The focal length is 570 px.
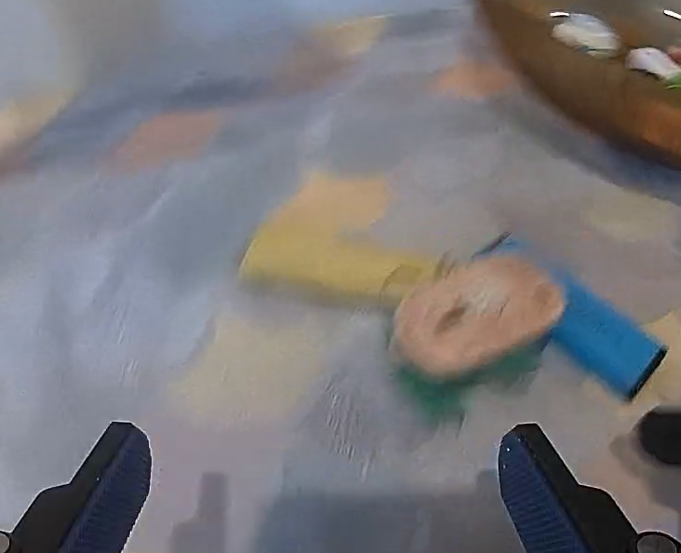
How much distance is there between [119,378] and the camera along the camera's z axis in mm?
190

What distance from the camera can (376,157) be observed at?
27.5 cm

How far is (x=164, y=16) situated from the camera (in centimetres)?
33.1

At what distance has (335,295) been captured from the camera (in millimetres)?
212

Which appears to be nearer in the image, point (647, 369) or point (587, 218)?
point (647, 369)

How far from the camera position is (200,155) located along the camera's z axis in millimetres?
253

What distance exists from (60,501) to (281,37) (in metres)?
0.28

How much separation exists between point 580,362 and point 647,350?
0.03 metres

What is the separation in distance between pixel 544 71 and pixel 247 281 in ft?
0.54

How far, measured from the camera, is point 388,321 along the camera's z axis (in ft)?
0.68

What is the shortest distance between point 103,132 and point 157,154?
0.115 feet

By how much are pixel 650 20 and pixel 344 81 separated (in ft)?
0.85

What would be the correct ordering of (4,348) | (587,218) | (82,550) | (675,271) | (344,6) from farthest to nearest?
(344,6) > (587,218) > (675,271) > (4,348) > (82,550)

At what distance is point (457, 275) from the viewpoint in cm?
17.7

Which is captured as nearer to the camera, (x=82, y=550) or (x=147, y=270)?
(x=82, y=550)

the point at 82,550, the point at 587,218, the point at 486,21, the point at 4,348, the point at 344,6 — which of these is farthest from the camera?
the point at 344,6

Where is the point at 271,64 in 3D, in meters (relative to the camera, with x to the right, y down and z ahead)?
(-0.037, -0.116, 0.298)

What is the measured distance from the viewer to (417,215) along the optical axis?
9.70 inches

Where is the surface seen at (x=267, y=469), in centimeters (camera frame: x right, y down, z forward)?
(-2.2, 5.9, 16.8)

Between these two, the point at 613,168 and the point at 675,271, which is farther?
the point at 613,168

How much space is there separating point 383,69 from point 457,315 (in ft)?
0.67

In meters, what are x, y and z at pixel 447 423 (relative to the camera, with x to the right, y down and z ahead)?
(0.035, 0.047, 0.178)

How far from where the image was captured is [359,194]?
0.845ft
